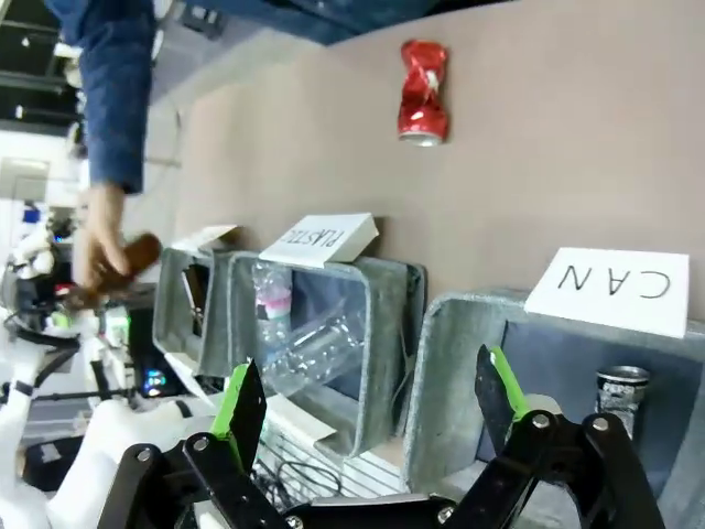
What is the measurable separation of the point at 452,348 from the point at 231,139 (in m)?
0.62

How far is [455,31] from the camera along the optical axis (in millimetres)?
422

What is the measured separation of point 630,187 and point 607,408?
0.639 ft

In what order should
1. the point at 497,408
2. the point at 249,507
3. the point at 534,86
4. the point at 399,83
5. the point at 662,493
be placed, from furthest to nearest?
1. the point at 399,83
2. the point at 534,86
3. the point at 662,493
4. the point at 497,408
5. the point at 249,507

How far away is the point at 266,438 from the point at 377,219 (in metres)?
0.60

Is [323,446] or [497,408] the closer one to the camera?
[497,408]

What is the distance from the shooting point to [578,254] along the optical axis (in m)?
0.32

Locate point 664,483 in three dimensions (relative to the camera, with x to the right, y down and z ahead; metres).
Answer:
(0.281, 0.194, 0.250)

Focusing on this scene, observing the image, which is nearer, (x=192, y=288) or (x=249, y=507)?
(x=249, y=507)

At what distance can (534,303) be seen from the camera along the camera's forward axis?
27.7 cm

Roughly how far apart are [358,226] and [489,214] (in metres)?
0.15

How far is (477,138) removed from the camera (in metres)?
0.41

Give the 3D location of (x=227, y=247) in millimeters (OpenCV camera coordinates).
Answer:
(-255, -47, 753)

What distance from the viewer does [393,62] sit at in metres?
0.49

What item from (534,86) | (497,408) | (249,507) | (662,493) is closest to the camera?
(249,507)

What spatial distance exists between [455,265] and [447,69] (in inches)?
9.30

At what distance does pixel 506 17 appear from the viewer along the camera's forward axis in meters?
0.37

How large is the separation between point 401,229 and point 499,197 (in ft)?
0.43

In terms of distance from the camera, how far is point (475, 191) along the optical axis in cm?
41.5

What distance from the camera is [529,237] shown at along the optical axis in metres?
0.37

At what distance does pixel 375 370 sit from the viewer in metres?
0.39

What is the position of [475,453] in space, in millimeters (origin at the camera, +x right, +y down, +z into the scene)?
(126, 195, 388)

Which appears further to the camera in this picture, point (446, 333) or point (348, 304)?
point (348, 304)
